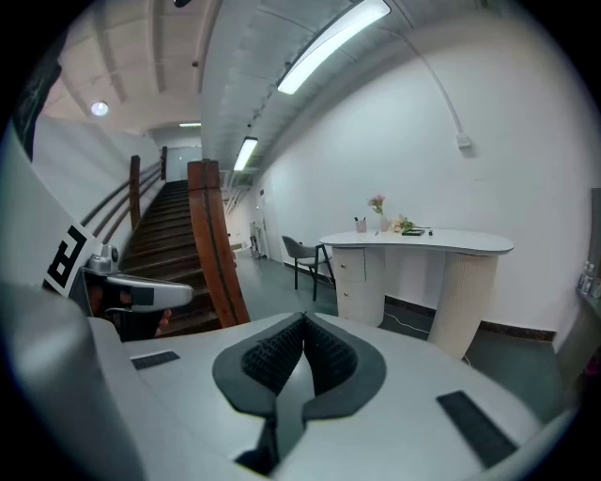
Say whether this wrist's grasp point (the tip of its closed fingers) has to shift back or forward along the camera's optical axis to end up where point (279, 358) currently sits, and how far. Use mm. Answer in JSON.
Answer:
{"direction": "back", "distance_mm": 32}

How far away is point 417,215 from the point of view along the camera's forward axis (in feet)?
3.096

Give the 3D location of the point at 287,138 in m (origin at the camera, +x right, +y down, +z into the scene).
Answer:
(-0.265, -1.771, 2.182)

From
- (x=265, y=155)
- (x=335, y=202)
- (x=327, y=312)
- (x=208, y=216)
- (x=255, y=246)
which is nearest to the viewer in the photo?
(x=208, y=216)

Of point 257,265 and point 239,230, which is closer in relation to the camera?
point 257,265

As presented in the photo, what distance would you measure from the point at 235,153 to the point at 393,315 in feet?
12.641

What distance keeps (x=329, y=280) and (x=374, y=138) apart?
184.0cm

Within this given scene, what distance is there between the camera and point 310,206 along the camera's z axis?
205.1cm

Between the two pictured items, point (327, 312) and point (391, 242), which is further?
point (327, 312)

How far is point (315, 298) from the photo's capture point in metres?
1.684

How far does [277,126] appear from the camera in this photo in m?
2.111

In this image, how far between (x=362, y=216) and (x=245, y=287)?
7.116 ft

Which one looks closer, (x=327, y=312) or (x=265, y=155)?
(x=327, y=312)

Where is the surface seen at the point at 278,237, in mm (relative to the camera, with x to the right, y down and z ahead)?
(-568, -61, 3263)

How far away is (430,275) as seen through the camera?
91.3cm

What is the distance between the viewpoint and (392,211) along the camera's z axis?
1.109 metres

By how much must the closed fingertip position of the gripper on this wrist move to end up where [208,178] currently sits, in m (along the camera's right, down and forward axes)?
(-0.473, -0.366, 0.505)

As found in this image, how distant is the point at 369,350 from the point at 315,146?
6.914ft

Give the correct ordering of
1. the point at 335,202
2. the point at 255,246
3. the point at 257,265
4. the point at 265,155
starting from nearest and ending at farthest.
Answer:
the point at 335,202 < the point at 265,155 < the point at 257,265 < the point at 255,246

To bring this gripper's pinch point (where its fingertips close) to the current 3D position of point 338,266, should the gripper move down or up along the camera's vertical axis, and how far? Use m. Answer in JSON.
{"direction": "down", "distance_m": 0.139}

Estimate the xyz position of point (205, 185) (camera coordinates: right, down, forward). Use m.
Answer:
(-0.488, -0.271, 0.606)

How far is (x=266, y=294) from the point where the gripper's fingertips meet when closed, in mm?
2109

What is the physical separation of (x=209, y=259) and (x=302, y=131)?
84.35 inches

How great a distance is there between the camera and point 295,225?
99.15 inches

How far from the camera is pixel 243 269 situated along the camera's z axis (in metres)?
3.519

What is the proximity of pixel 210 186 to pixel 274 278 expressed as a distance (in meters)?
2.224

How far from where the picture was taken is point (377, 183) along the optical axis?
1165mm
